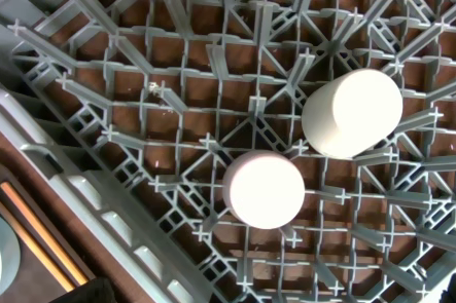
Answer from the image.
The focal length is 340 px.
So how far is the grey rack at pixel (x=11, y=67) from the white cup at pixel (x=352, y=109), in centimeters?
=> Looks like 32.6 centimeters.
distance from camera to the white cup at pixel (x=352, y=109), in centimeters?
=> Somewhere near 25.7 centimeters.
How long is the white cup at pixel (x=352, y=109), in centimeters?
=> Around 8.9 centimeters long.
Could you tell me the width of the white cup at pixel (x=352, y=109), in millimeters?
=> 60 millimeters or so.
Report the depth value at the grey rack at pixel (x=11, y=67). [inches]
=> It's about 12.6 inches away.
